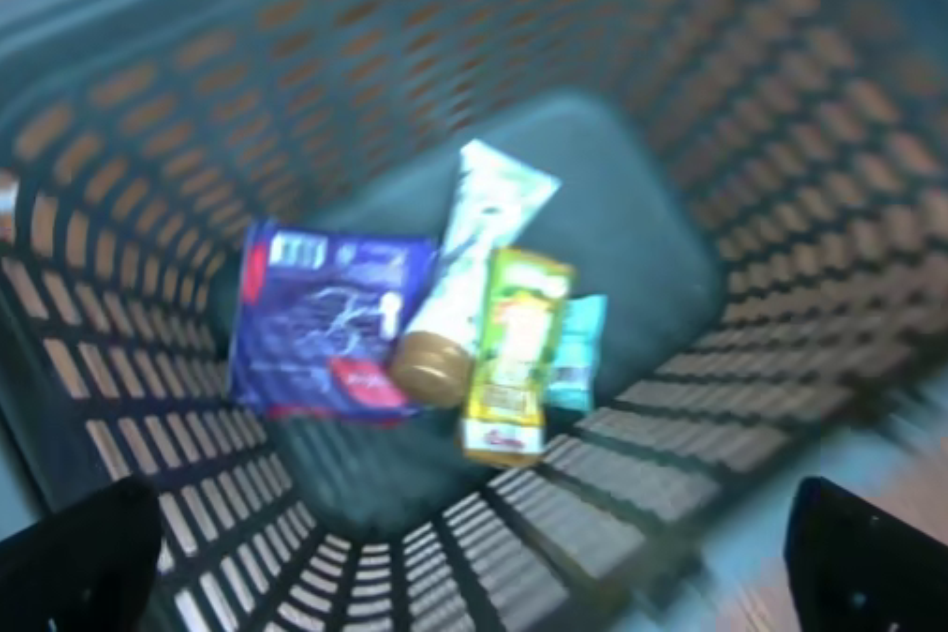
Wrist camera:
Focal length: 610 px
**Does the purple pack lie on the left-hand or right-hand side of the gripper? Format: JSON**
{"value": "left"}

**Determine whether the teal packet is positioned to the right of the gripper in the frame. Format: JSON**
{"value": true}

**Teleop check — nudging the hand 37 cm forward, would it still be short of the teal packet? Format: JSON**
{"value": false}

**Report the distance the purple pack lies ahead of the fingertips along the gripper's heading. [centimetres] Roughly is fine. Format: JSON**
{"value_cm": 28}

